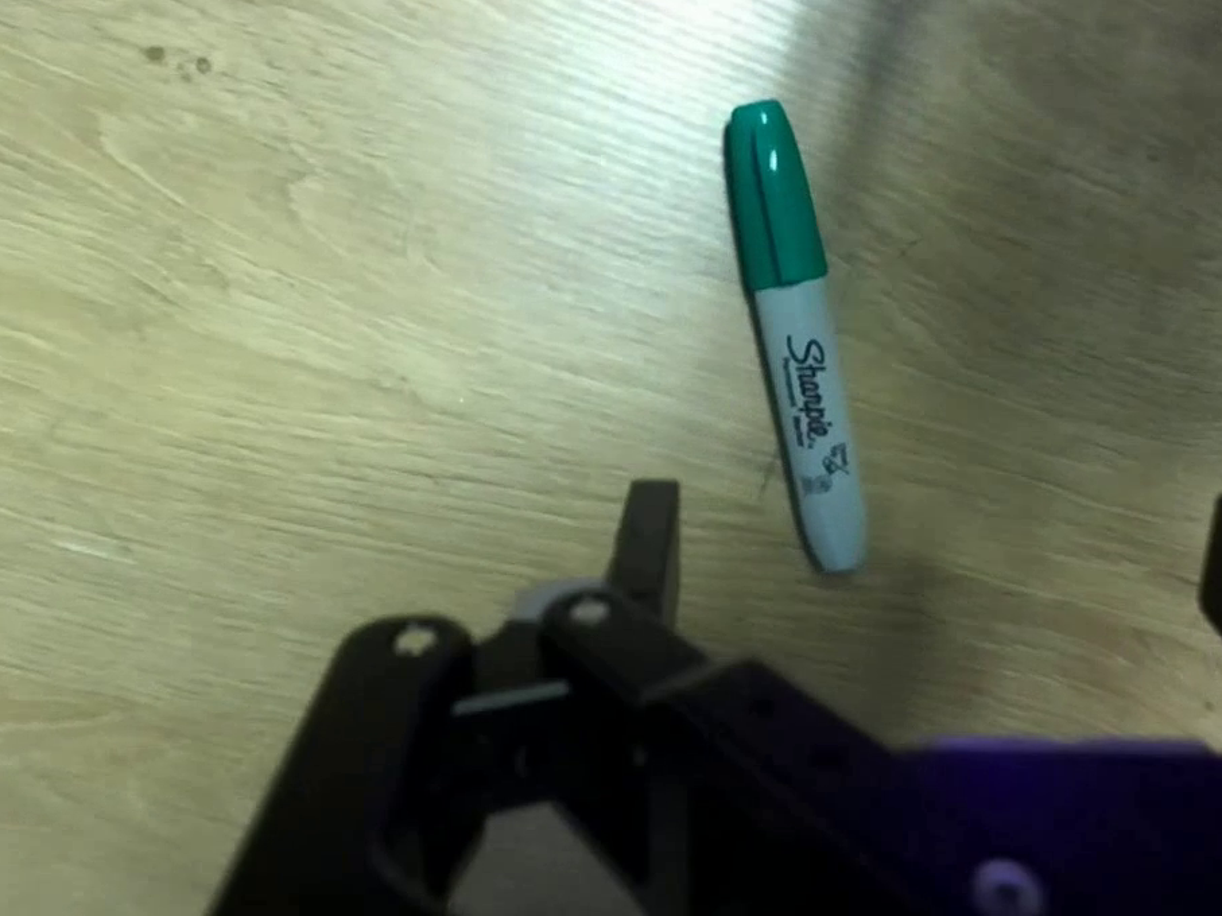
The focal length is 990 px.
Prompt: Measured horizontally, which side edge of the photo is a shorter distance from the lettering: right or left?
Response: right

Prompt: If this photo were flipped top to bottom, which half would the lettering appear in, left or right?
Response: right

